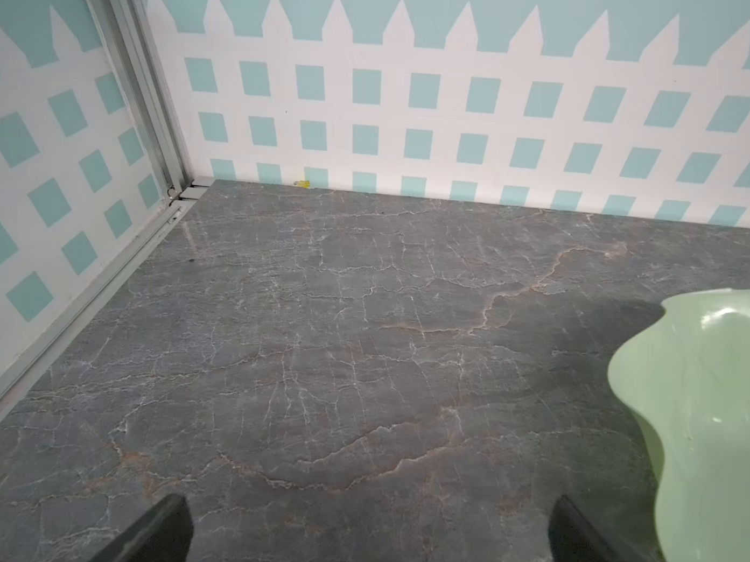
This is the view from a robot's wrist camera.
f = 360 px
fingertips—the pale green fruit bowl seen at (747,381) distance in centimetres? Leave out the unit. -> 24.6
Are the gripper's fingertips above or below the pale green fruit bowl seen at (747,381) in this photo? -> below
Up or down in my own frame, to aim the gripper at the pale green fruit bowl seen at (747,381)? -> down
